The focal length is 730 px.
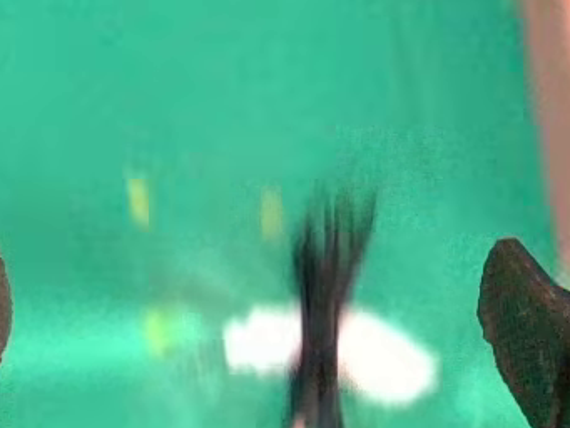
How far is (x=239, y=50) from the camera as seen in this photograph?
39.5 centimetres

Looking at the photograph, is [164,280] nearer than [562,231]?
Yes

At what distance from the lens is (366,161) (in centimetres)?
39.1

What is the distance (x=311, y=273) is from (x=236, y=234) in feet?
0.134

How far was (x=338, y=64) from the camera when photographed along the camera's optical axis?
0.410 metres

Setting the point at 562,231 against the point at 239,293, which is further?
the point at 562,231

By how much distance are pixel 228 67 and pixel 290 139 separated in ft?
0.169

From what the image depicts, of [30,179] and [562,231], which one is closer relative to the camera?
[30,179]

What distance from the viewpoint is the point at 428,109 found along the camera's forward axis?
0.416m

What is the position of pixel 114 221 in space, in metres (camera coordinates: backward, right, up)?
(-0.338, -0.081, -0.004)

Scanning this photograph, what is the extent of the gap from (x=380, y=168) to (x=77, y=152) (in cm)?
15.7

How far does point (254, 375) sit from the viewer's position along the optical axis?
1.082 ft

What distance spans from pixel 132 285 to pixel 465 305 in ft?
0.543

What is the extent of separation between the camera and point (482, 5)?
458mm

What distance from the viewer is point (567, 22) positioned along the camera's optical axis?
0.429 meters

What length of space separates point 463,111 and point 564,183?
65 mm

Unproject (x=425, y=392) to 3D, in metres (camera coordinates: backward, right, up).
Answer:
(-0.351, 0.064, -0.083)

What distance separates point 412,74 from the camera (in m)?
0.422

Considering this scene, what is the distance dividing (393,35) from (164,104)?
0.473ft

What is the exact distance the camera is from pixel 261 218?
0.361m

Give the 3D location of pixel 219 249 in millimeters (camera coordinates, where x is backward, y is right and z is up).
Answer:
(-348, -32, -17)
